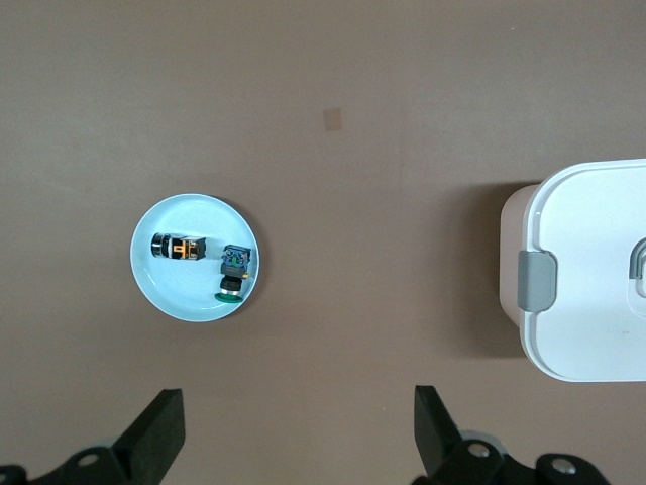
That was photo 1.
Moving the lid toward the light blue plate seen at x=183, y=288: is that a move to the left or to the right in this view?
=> Left
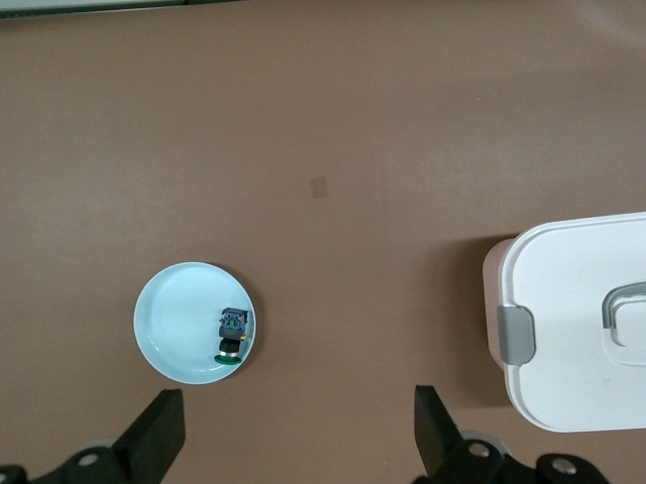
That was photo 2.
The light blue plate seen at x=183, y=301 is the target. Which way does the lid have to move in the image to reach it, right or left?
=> Left
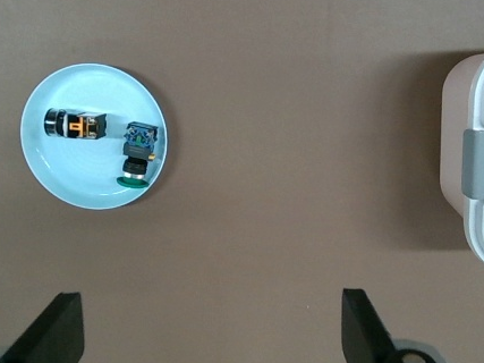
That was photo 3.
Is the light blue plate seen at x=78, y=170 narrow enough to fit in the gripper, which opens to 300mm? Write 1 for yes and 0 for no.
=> 1
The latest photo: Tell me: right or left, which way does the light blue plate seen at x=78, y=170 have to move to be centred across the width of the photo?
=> Right
